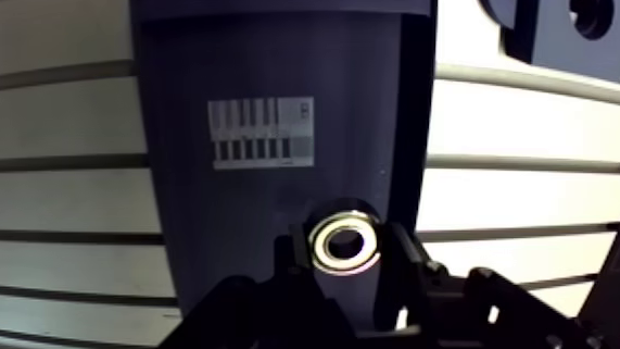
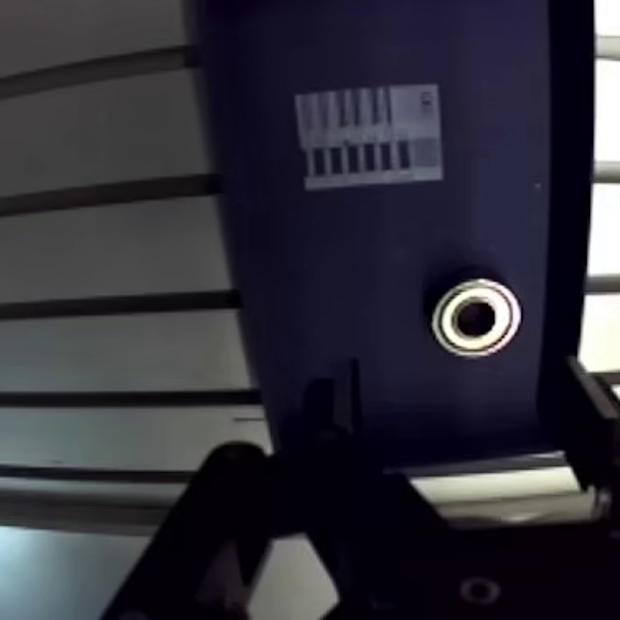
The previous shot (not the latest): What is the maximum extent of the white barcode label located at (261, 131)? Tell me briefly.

Maybe 51 mm.

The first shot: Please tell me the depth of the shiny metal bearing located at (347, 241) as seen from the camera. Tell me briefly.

182 mm or so.

